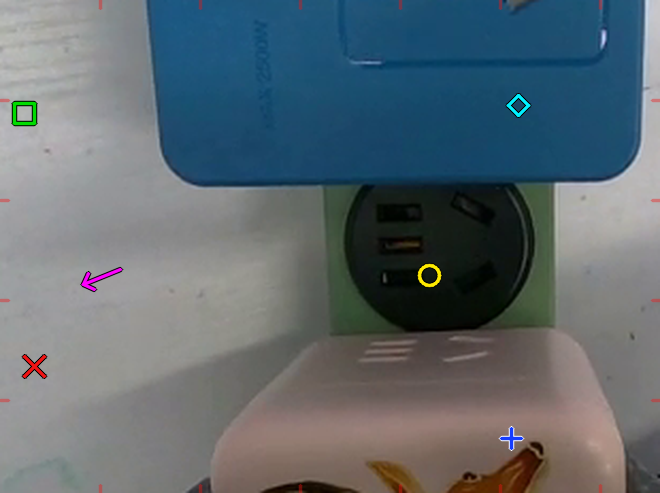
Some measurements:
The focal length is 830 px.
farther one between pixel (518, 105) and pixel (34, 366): pixel (34, 366)
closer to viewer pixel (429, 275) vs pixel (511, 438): pixel (511, 438)
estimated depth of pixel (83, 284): 18cm
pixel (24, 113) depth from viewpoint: 17cm
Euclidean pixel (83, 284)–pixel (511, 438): 11cm
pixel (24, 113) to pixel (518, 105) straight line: 11cm
